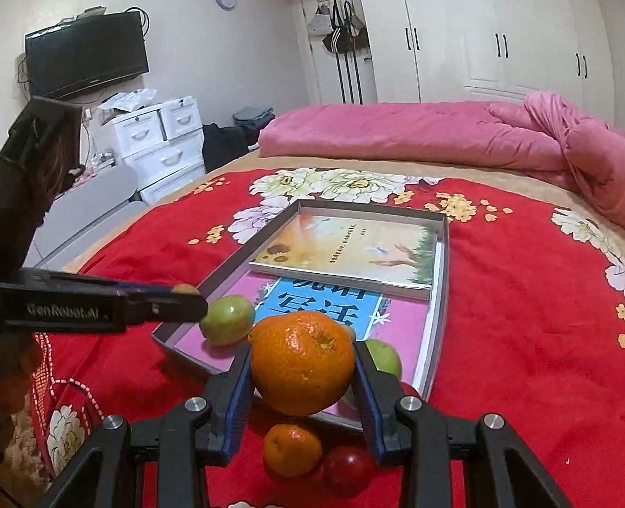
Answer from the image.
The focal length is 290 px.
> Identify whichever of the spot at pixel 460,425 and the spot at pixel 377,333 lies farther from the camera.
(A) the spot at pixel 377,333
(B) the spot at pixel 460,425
A
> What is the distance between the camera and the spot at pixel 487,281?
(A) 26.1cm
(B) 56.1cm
A
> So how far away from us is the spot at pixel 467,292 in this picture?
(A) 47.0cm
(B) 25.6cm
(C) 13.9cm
B
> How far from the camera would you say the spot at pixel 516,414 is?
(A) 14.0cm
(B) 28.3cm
A
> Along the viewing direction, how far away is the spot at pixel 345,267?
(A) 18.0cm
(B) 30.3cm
B
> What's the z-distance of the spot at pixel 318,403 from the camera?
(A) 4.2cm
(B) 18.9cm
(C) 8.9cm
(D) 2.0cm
C
